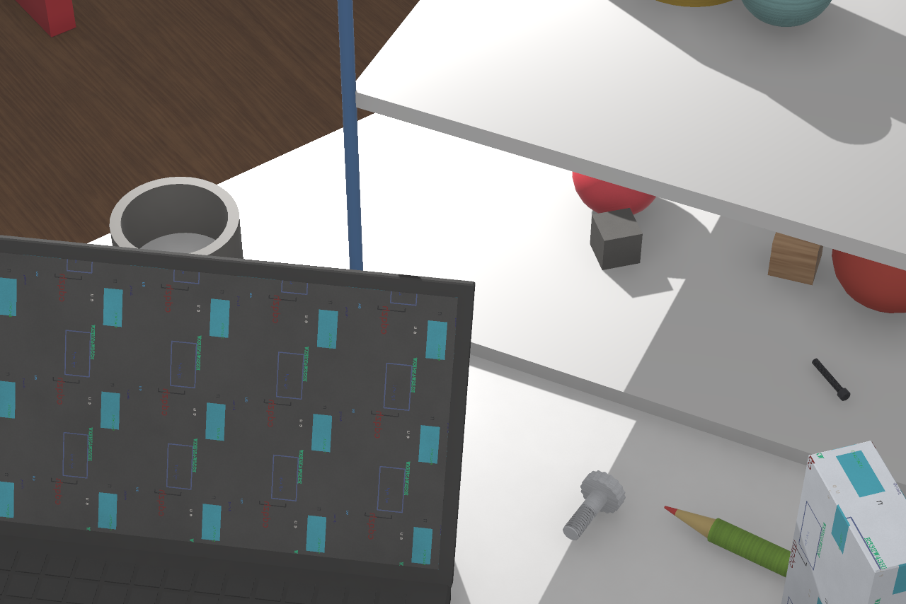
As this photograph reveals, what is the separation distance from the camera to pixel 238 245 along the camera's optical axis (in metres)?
1.48

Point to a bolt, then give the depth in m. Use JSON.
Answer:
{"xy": [832, 380], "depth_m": 1.402}

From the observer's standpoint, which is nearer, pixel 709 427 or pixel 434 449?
pixel 434 449

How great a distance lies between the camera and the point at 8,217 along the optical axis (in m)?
2.88

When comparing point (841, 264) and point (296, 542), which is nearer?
point (296, 542)

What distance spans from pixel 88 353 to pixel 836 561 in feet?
1.53

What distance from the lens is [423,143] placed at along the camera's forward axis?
1.61 meters

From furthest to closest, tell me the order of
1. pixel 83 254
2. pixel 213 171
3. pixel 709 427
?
pixel 213 171 → pixel 709 427 → pixel 83 254

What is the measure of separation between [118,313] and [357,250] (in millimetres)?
212

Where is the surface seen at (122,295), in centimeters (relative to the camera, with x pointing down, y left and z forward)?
(-0.4, 20.1, 126.2)

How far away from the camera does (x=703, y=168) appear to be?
1.27 meters

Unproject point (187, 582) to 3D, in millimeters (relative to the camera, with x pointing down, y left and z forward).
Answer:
(174, 165, 1286)

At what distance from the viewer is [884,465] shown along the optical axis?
1.16 meters

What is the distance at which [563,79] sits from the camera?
133.5 cm

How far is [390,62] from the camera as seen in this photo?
1.35 metres

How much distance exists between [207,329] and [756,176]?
0.35m

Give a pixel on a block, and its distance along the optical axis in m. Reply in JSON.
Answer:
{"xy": [616, 238], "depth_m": 1.469}

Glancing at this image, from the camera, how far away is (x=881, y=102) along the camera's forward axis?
51.90 inches

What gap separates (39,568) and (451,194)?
437 mm
